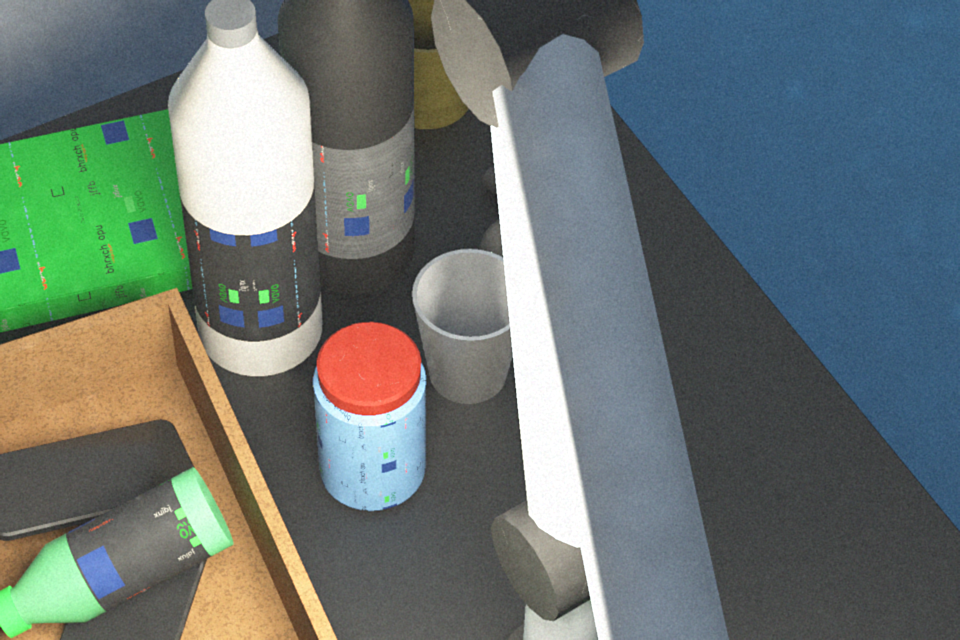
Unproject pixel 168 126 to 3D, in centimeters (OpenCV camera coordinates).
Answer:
(-23.2, -14.4, 165.1)

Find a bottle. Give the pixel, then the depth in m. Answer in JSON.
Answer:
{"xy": [247, 197], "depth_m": 1.392}

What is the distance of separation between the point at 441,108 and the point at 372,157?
206 millimetres

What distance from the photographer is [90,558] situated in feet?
4.50

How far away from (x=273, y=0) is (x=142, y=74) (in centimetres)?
13.9

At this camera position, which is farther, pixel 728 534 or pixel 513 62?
pixel 728 534

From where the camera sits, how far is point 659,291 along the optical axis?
1597 mm

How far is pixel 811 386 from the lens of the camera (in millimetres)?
1549

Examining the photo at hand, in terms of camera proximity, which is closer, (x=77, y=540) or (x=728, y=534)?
(x=77, y=540)

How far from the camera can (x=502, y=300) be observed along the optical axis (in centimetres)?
151.9

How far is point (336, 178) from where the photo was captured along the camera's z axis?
4.889 feet

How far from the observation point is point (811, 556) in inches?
57.67

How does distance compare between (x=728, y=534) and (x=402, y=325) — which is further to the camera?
(x=402, y=325)

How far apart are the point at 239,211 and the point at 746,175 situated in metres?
1.30

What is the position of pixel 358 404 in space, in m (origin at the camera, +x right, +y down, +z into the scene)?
(-0.076, 0.053, 1.381)

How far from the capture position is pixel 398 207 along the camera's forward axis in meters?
1.54

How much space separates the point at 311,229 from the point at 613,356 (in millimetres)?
592

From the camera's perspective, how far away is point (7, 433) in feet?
4.94
